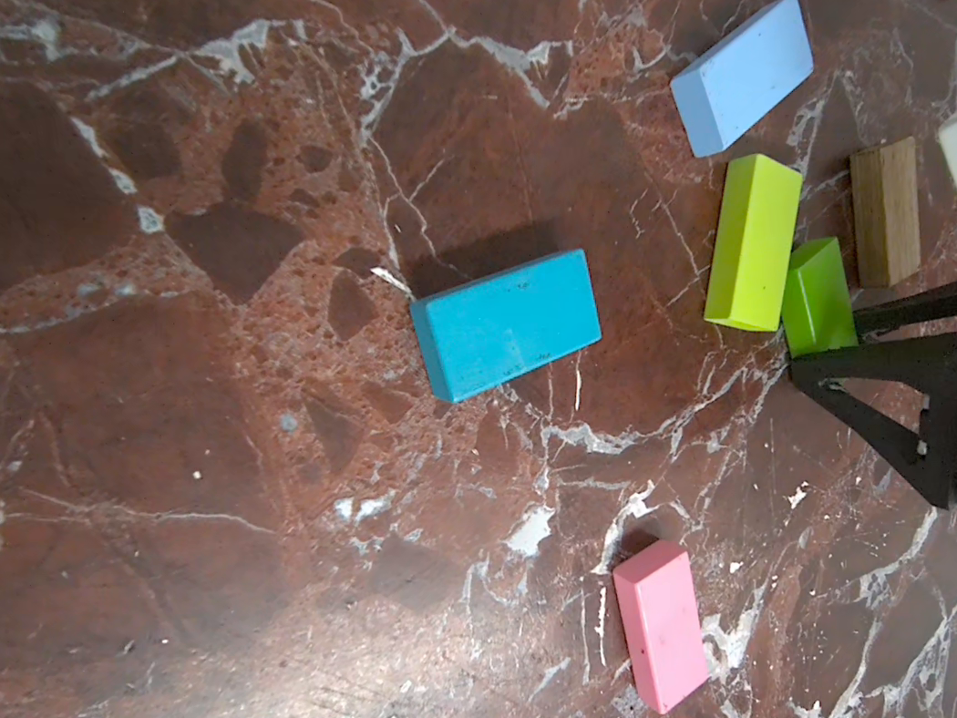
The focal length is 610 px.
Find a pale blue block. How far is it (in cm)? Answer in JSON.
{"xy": [747, 73], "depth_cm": 22.8}
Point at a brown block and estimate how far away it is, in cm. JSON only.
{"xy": [887, 198], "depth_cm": 28.4}
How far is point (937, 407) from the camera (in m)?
0.224
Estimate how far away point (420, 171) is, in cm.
18.7
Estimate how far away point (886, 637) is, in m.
0.368
